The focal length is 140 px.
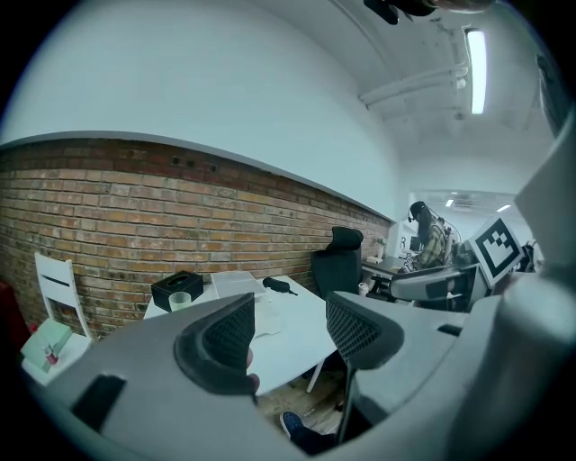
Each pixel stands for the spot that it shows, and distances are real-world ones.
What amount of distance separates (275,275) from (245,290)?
0.386 meters

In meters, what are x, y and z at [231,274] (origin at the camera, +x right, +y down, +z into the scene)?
(-0.300, 0.238, 0.647)

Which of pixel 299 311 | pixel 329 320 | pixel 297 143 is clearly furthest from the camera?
pixel 297 143

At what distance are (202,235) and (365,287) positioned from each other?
142.0cm

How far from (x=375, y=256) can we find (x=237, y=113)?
2.476 meters

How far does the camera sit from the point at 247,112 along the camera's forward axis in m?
0.531

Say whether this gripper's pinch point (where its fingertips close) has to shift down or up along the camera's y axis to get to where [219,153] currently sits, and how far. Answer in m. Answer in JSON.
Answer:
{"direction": "up", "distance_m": 0.399}

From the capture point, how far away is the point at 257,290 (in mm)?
545

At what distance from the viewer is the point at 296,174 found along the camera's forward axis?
74.6 centimetres

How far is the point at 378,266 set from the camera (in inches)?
55.85

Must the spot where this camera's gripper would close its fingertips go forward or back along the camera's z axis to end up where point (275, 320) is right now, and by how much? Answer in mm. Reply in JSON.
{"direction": "forward", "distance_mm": 365}

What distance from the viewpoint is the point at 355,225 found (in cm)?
147.8

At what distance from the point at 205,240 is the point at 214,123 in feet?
1.824

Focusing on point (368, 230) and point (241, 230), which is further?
point (368, 230)

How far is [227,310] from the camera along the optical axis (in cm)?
6.4

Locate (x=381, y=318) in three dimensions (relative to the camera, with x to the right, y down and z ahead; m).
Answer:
(0.043, 0.043, 0.050)

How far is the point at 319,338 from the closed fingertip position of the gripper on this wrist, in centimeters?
45.1

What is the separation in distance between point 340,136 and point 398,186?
216.6 cm

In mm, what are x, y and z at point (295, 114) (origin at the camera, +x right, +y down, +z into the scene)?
(36, -707, 696)

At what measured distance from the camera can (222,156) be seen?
568mm

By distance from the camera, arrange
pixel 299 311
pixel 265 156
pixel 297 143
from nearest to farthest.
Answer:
pixel 299 311
pixel 265 156
pixel 297 143

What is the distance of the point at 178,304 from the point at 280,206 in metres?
0.727

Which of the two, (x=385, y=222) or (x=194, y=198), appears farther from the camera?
(x=385, y=222)

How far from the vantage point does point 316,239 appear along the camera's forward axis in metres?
1.098

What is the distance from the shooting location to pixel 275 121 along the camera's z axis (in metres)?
0.628

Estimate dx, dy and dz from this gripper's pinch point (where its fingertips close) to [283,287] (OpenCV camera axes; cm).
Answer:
(-3.9, 26.7, 58.1)
